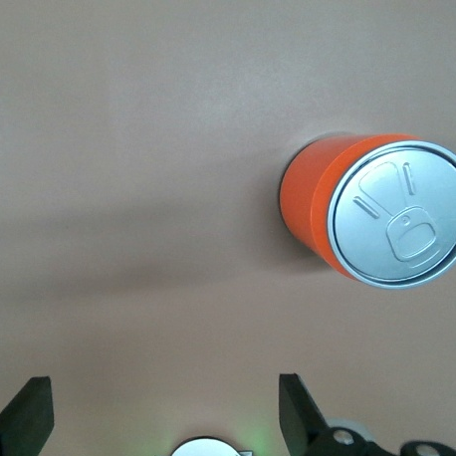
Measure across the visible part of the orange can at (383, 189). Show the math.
True span: about 16.5 cm
Edges: (352, 277), (404, 134)
Span in pixels = sqrt((404 - 352)^2 + (277 - 134)^2) = 152 px
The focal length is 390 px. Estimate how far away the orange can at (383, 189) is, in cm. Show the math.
Distance = focal length * true span / span in pixels = 390 * 16.5 / 152 = 42.3 cm
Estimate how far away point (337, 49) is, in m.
0.561
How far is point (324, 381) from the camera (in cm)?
69.1
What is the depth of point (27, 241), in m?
0.632
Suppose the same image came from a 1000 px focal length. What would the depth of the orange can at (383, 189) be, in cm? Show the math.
Distance = focal length * true span / span in pixels = 1000 * 16.5 / 152 = 108.6 cm
